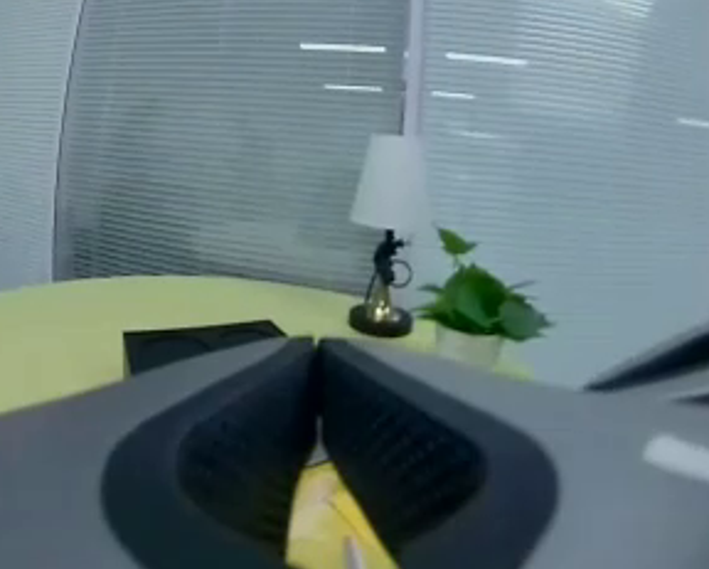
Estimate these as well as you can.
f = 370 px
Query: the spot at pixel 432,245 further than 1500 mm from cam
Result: no
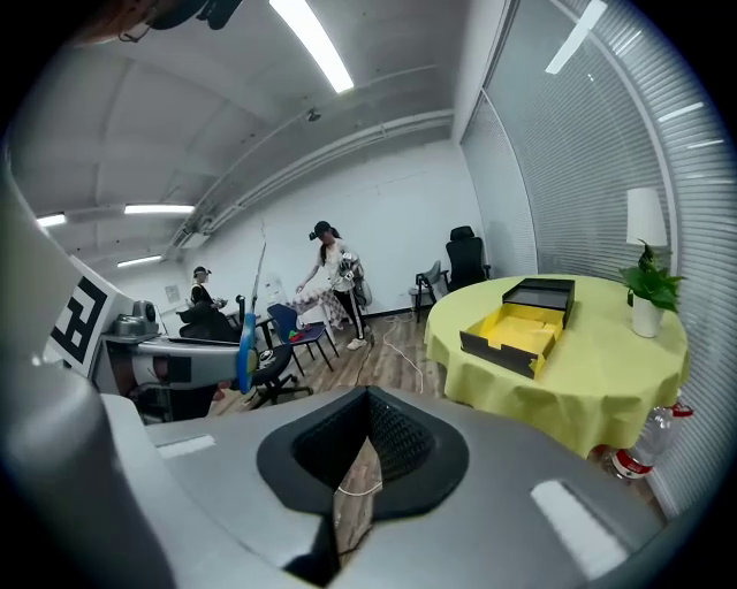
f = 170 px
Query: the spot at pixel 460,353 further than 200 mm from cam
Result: yes
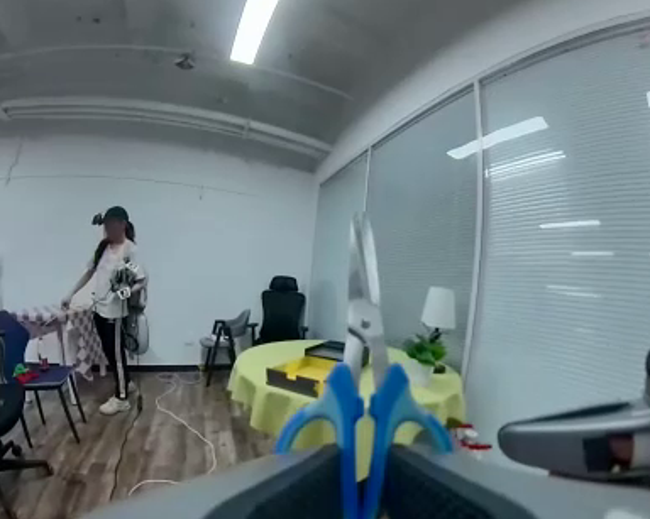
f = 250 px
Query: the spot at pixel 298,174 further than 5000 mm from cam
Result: no
